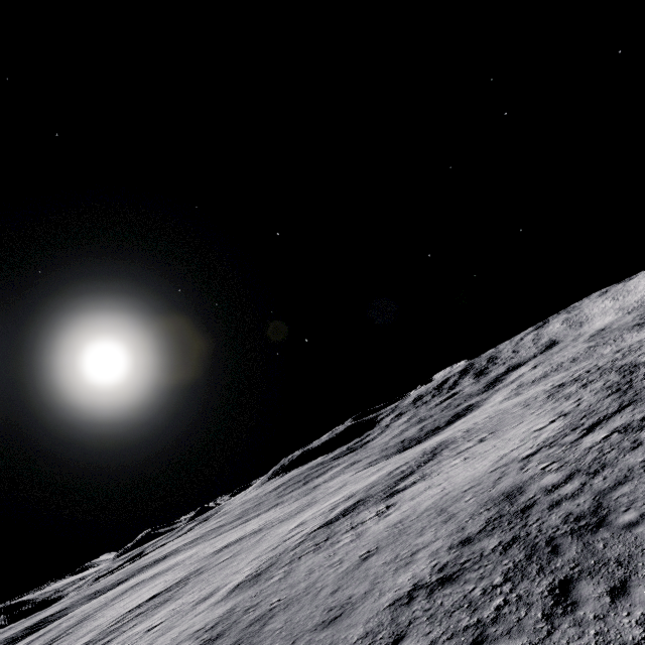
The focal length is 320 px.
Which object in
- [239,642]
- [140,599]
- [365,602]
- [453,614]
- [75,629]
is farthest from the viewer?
[75,629]

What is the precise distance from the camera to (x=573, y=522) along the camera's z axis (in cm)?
868

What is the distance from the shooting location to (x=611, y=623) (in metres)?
5.64

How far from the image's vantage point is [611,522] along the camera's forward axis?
7.95 meters

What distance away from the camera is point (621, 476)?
379 inches

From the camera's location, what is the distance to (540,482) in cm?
1193

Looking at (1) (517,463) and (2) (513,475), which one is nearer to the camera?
(2) (513,475)

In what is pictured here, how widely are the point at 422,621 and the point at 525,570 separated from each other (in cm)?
284

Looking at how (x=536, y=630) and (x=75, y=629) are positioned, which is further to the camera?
(x=75, y=629)

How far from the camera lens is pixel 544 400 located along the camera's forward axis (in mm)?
26953

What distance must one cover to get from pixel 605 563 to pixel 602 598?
3.26ft

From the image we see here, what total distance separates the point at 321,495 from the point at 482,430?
22.3 meters

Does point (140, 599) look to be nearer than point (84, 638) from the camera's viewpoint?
No

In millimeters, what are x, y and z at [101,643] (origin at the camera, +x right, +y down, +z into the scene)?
(-16120, 23390, 23500)

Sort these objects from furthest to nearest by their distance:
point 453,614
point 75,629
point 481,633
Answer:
1. point 75,629
2. point 453,614
3. point 481,633

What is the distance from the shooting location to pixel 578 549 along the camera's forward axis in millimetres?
7648

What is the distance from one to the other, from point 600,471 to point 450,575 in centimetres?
605

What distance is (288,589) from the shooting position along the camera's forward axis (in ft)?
47.7

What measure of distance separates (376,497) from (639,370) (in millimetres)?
19053

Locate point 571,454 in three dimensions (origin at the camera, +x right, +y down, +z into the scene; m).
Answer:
(10.02, 5.28, 12.95)

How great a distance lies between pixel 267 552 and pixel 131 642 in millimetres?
9041

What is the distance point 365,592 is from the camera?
10797mm

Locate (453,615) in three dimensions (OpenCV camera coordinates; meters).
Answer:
(3.13, 7.03, 7.74)
